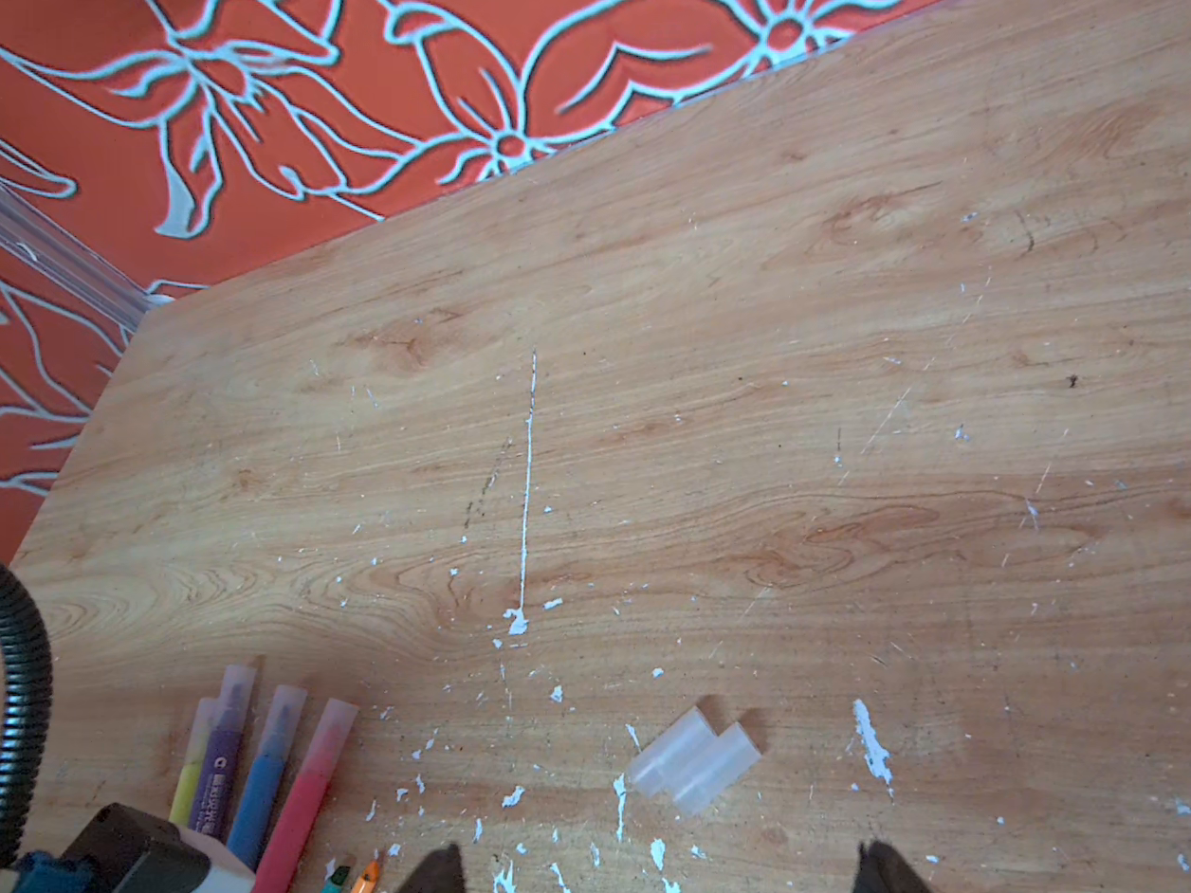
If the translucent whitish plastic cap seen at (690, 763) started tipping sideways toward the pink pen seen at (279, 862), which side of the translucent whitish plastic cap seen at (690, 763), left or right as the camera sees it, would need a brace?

Left.

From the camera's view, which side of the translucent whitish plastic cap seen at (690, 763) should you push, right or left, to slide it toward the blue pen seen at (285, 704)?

Right.

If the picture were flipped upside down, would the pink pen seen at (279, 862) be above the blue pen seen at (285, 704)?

Yes.

